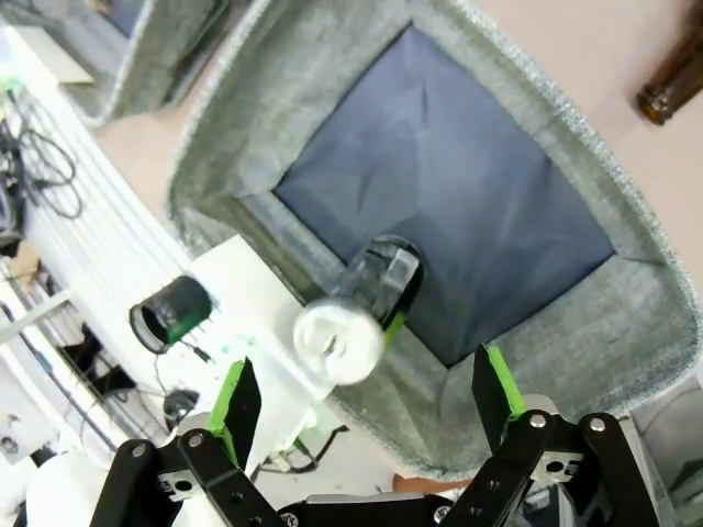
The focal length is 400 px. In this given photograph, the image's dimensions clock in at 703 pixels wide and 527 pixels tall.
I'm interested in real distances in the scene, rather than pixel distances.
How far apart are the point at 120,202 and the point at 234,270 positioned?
427 millimetres

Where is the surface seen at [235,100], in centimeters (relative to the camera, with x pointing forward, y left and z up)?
(22.4, 7.1, 10.5)

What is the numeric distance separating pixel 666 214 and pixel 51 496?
54.8cm

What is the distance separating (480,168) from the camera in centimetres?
25.1

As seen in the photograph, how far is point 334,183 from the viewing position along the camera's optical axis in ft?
0.95

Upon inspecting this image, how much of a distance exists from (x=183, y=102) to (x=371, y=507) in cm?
33.2

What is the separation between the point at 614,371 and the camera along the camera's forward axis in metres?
0.20

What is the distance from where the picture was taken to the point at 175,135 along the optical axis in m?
0.32

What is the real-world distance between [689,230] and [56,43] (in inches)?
22.35

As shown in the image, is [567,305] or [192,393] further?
[192,393]

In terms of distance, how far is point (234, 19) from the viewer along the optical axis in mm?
252

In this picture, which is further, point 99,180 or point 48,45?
point 99,180

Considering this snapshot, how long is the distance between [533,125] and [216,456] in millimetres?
236

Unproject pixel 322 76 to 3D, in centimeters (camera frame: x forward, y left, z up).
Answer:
(23.7, 1.9, 12.6)

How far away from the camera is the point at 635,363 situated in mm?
185

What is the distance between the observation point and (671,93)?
16.9 centimetres

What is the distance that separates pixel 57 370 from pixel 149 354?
0.822ft

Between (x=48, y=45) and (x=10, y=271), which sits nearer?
(x=48, y=45)

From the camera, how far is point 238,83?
0.684ft

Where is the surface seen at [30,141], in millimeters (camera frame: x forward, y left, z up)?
(576, 633, 258)

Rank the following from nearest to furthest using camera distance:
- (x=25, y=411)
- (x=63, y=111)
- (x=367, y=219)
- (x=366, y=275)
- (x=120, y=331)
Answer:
(x=366, y=275) → (x=367, y=219) → (x=63, y=111) → (x=120, y=331) → (x=25, y=411)

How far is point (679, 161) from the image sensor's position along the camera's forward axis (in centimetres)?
20.1

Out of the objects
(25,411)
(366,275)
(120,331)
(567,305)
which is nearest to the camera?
(366,275)
